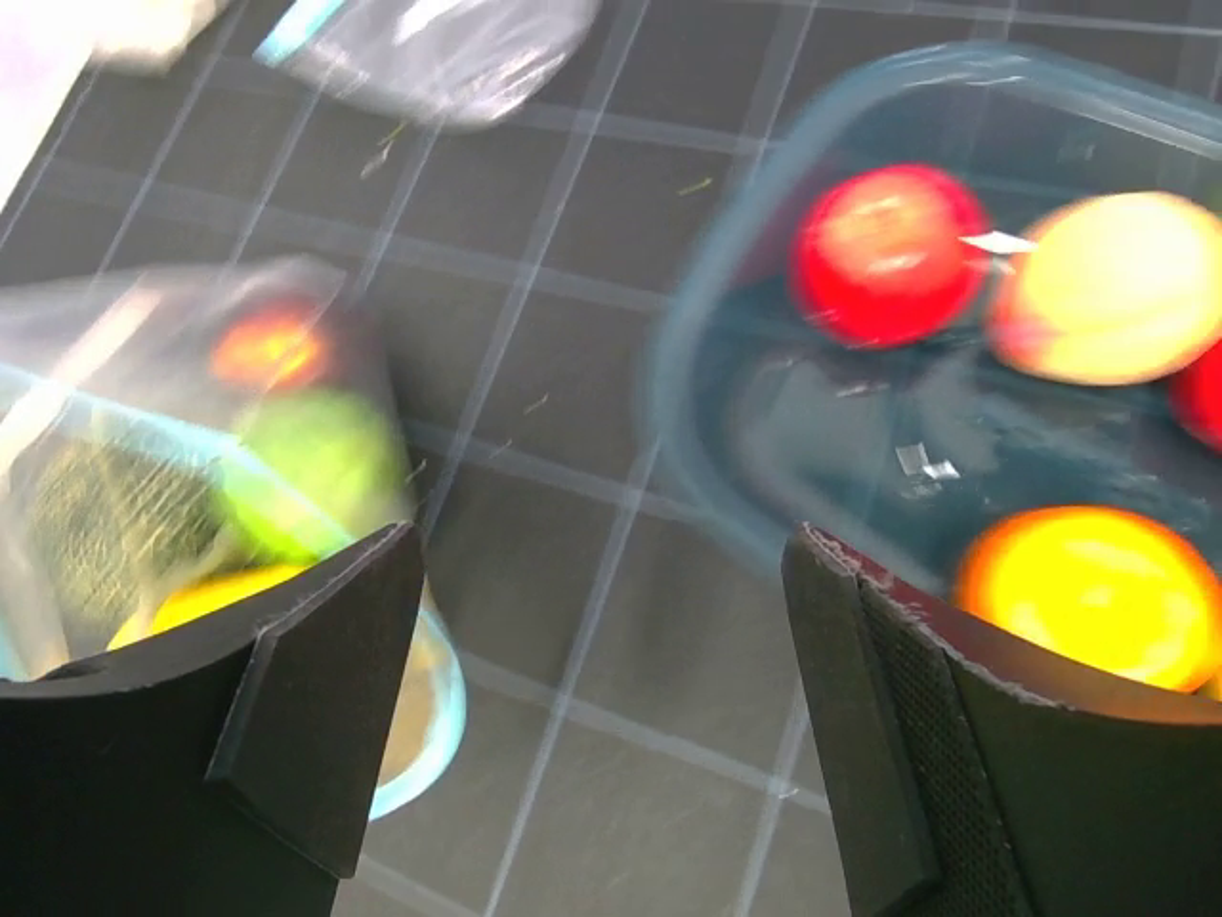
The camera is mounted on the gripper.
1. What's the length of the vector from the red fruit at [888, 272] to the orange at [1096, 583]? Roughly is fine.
The real-world distance between the red fruit at [888, 272] and the orange at [1096, 583] is approximately 15cm.
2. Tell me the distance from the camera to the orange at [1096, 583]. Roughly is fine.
The image puts the orange at [1096, 583] at a depth of 27cm.
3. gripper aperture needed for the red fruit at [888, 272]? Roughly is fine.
The estimated width of the red fruit at [888, 272] is 8cm.
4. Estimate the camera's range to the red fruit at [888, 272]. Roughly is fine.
By my estimate, the red fruit at [888, 272] is 32cm from the camera.
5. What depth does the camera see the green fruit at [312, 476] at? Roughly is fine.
The camera's distance to the green fruit at [312, 476] comes out to 32cm.
